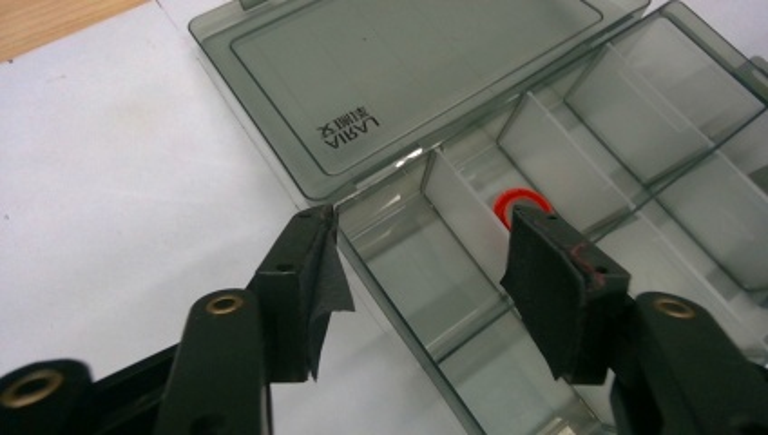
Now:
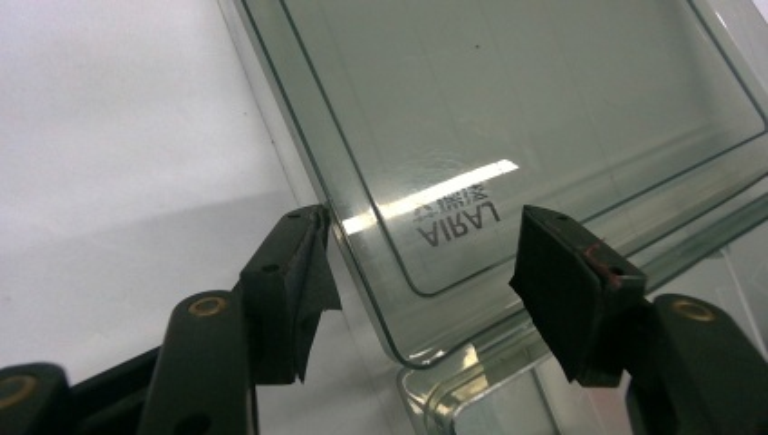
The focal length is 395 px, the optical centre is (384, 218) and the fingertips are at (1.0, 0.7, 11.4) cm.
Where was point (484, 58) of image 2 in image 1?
[370, 44]
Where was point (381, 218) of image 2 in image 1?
[301, 141]
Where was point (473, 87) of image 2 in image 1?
[361, 60]
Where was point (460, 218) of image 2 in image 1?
[352, 129]
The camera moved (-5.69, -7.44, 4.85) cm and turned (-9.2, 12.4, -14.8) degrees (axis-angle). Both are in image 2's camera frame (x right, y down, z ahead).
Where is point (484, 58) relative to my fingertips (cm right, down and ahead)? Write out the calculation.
In image 1: (370, 44)
Lens distortion: small
With the camera's turn undone = (370, 44) rotated by (9.2, -12.4, 14.8) degrees = (338, -51)
Shift in x = 338 - 484 = -146 px
Pixels from centre = 338 - 384 = -46 px
Depth = (focal length · move right - pixels from centre · move ahead) / shift = (395 · (-5.69) - (-46) · 4.85) / (-146) = (-2247.55 - (-223.1)) / (-146) = -2024.45 / (-146) = 13.9 cm
Right of the camera = (x - centre x) · depth / focal length = (484 - 384) · 13.9 / 395 = 3.5 cm
Down from the camera = (y - centre y) · depth / focal length = (58 - 218) · 13.9 / 395 = -5.6 cm
Offset = (right, down, depth) - fingertips = (3.5, -5.6, 13.9) - (1.0, 0.7, 11.4) = (2.5, -6.3, 2.5) cm
Would the fingertips close on that exact spot? no
